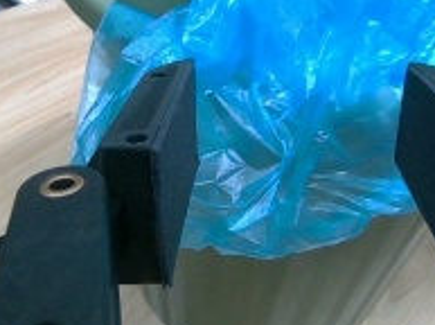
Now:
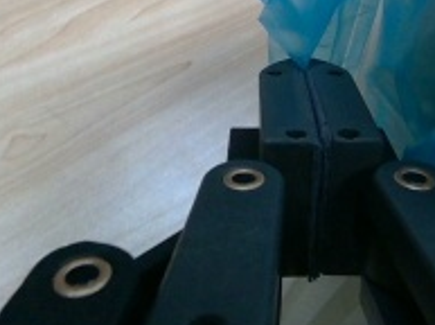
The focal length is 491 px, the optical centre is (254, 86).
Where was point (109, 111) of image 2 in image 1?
[9, 152]
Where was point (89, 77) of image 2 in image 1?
out of view
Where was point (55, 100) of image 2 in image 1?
out of view
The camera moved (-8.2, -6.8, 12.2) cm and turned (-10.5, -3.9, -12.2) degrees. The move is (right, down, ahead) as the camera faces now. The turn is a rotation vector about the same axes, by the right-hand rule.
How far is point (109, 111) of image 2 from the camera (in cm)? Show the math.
Same point in image 1: (9, 152)
Lens distortion: small
Corrected for the turn = (9, 152) rotated by (10.5, 3.9, 12.2) degrees = (50, 13)
Shift in y = 13 − 111 = -98 px
Pixels from centre = 13 − 86 = -73 px
Depth = (focal length × move down − pixels from centre × move ahead) ÷ shift = (491 × (-6.8) − (-73) × 12.2) ÷ (-98) = (-3338.8 − (-890.6)) ÷ (-98) = -2448.2 ÷ (-98) = 25.0 cm
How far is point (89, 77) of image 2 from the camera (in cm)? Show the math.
Same point in image 1: out of view, so can't triangulate
Depth by eye ≈ 26.3 cm
